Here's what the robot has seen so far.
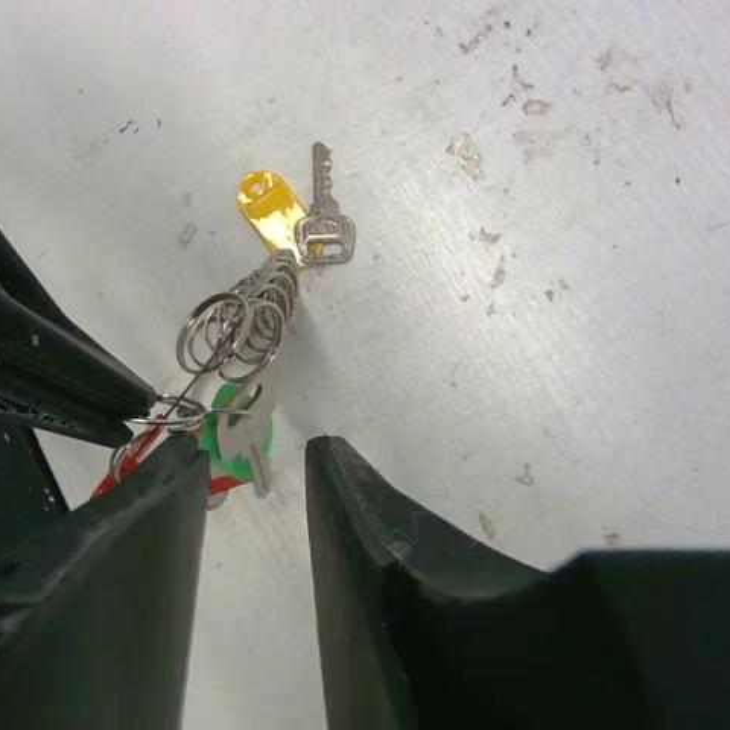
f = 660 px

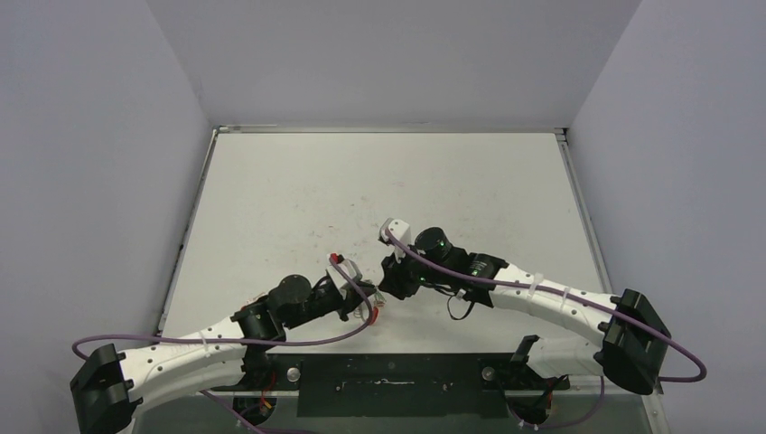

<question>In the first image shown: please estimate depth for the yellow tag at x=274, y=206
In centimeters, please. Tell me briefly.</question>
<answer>28.5 centimeters or so.</answer>
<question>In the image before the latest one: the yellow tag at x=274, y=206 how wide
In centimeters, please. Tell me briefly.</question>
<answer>I'd estimate 2.3 centimeters.</answer>
